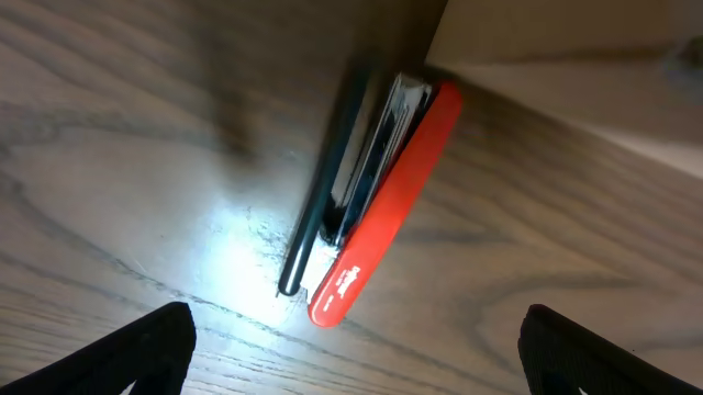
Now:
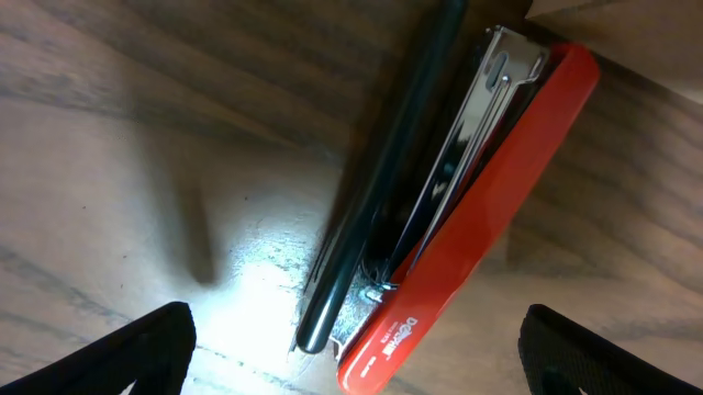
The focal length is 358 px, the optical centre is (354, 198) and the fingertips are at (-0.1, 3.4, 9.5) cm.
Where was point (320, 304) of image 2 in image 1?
[292, 260]
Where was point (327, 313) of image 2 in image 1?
[298, 265]
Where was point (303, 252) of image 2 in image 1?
[282, 229]
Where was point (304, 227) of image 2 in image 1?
[283, 211]
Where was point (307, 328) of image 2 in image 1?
[284, 278]
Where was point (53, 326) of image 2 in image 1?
[103, 288]
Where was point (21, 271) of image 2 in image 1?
[81, 248]
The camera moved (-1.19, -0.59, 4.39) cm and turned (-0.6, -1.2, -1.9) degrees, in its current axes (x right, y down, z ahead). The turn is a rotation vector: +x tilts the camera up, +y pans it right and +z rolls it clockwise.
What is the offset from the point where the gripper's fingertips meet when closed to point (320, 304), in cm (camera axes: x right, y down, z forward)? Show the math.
Match in image 1: (292, 260)
Lens distortion: small
With the camera's turn undone = (292, 260) rotated by (0.6, 1.2, 1.9) degrees = (298, 254)
Disparity in y = 254 - 304 = -50 px
Pixels from centre = 254 - 198 = 56 px
Depth = (focal length × move down - pixels from centre × move ahead) / disparity = (358 × (-0.59) - 56 × 4.39) / (-50) = (-211.22 - 245.84) / (-50) = -457.06 / (-50) = 9.1 cm
Right of the camera = (x - centre x) × depth / focal length = (320 - 354) × 9.1 / 358 = -0.9 cm
Down from the camera = (y - centre y) × depth / focal length = (304 - 198) × 9.1 / 358 = 2.7 cm
From the fingertips = (right, down, depth) - fingertips = (-0.9, 2.7, 9.1) - (-0.1, 3.4, 9.5) = (-0.8, -0.7, -0.4) cm
Between the fingers? yes
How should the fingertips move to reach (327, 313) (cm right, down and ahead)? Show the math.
Match in image 1: (298, 265)
Lens distortion: small
With the camera's turn undone = (298, 265) rotated by (0.6, 1.2, 1.9) degrees = (304, 259)
Disparity in y = 259 - 313 = -54 px
Pixels from centre = 259 - 198 = 61 px
Depth = (focal length × move down - pixels from centre × move ahead) / disparity = (358 × (-0.59) - 61 × 4.39) / (-54) = (-211.22 - 267.79) / (-54) = -479.01 / (-54) = 8.9 cm
Right of the camera = (x - centre x) × depth / focal length = (327 - 354) × 8.9 / 358 = -0.7 cm
Down from the camera = (y - centre y) × depth / focal length = (313 - 198) × 8.9 / 358 = 2.9 cm
From the fingertips = (right, down, depth) - fingertips = (-0.7, 2.9, 8.9) - (-0.1, 3.4, 9.5) = (-0.6, -0.5, -0.6) cm
Between the fingers? yes
